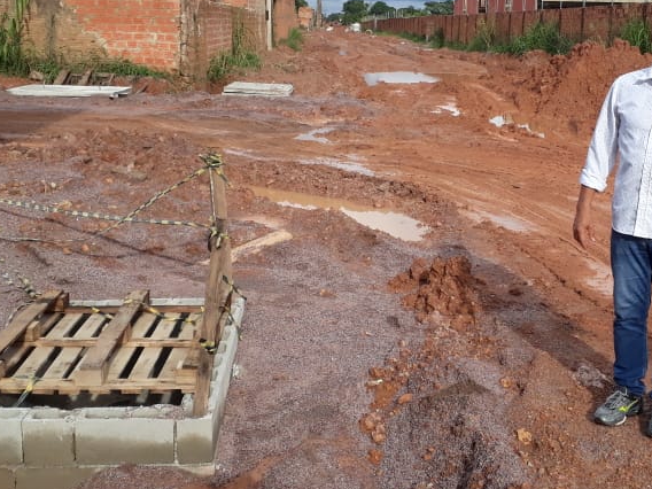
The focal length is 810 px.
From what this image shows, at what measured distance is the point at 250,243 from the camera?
21.5 feet

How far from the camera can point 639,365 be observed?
3.48m

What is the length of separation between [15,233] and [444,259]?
3.26m

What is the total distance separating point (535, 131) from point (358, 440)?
9.68 meters

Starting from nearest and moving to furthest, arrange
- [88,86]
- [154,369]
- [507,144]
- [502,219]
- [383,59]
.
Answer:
[154,369] < [502,219] < [507,144] < [88,86] < [383,59]

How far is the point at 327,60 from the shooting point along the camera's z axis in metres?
27.6

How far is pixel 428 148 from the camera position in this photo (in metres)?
10.9

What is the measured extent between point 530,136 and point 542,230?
542 cm

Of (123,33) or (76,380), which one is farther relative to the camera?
(123,33)

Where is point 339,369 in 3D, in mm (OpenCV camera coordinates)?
(77, 670, 4439)

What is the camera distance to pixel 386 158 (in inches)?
406

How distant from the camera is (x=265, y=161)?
32.8ft

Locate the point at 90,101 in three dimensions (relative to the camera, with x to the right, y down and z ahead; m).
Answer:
(-4.26, -2.62, 15.25)

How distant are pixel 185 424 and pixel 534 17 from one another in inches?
1125

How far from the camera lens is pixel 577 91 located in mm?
14047

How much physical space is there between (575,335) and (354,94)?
42.7 feet

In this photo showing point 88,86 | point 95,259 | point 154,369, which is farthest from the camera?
point 88,86

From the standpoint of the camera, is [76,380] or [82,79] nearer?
[76,380]

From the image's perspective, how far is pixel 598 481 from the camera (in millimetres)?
3134

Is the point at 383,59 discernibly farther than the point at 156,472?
Yes

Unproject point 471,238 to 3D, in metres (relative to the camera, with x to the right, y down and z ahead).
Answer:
(1.24, -0.05, 6.86)

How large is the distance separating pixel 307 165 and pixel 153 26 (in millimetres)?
8770

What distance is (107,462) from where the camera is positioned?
3.65 meters
